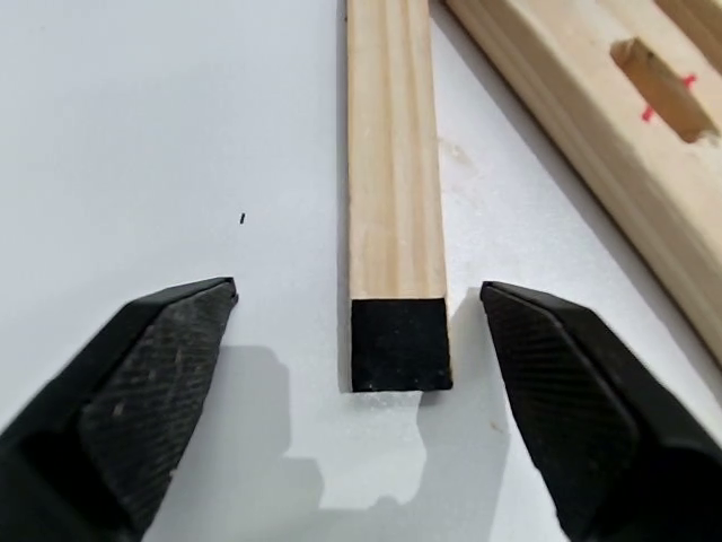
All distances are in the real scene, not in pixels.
Euclidean distance pixel <577, 526> to pixel <440, 413>	4 centimetres
the thin crossbar at <394, 171> depth (from camera)	10 centimetres
pixel <267, 156> distance from viewpoint	12 centimetres
pixel <671, 316> z distance from camera	11 centimetres
